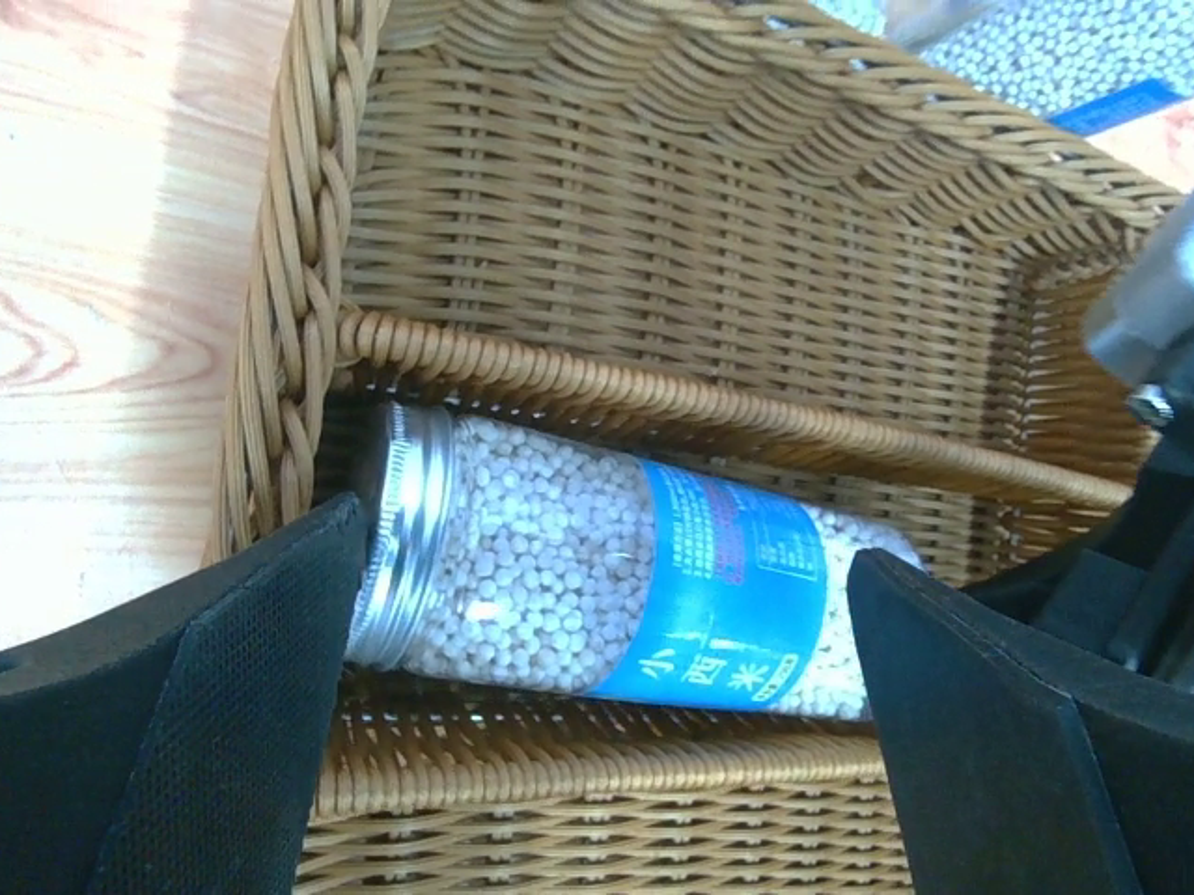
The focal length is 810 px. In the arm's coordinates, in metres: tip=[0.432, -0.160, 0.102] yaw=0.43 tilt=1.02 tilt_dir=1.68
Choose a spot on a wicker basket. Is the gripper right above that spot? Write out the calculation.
Wicker basket: at (661, 228)
Where the gripper would land: (574, 548)
Error right in the image ≈ 0.047 m
Error up in the image ≈ 0.093 m
Image right, in the arm's axes = (cos(yaw), sin(yaw)) = (cos(0.43), sin(0.43)) = (0.909, 0.417)
Image up, in the arm's axes = (-sin(yaw), cos(yaw)) = (-0.417, 0.909)
Move = error right × image right + error up × image up = 0.047 × (0.909, 0.417) + 0.093 × (-0.417, 0.909) = (0.004, 0.104) m
Goal = tip + move = (0.432, -0.160) + (0.004, 0.104) = (0.436, -0.056) m
Distance to move = √(0.004² + 0.104²) = 0.104 m
Lined up (within 0.02 m)? 0.104 ≥ 0.02, so no
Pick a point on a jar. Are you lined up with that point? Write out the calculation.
Jar: at (588, 573)
Where the gripper would land: (574, 548)
Error right in the image ≈ 0.003 m
Error up in the image ≈ -0.005 m
Image right, in the arm's axes = (cos(yaw), sin(yaw)) = (cos(0.43), sin(0.43)) = (0.909, 0.417)
Image up, in the arm's axes = (-sin(yaw), cos(yaw)) = (-0.417, 0.909)
Move = error right × image right + error up × image up = 0.003 × (0.909, 0.417) + (-0.005) × (-0.417, 0.909) = (0.005, -0.003) m
Goal = tip + move = (0.432, -0.160) + (0.005, -0.003) = (0.437, -0.163) m
Distance to move = √(0.005² + (-0.003)²) = 0.006 m
Lined up (within 0.02 m)? 0.006 < 0.02, so yes
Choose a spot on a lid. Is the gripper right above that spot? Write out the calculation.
Lid: at (402, 480)
Where the gripper would land: (574, 548)
Error right in the image ≈ -0.036 m
Error up in the image ≈ 0.013 m
Image right, in the arm's axes = (cos(yaw), sin(yaw)) = (cos(0.43), sin(0.43)) = (0.909, 0.417)
Image up, in the arm's axes = (-sin(yaw), cos(yaw)) = (-0.417, 0.909)
Move = error right × image right + error up × image up = -0.036 × (0.909, 0.417) + 0.013 × (-0.417, 0.909) = (-0.038, -0.003) m
Goal = tip + move = (0.432, -0.160) + (-0.038, -0.003) = (0.394, -0.163) m
Distance to move = √((-0.038)² + (-0.003)²) = 0.038 m
Lined up (within 0.02 m)? 0.038 ≥ 0.02, so no
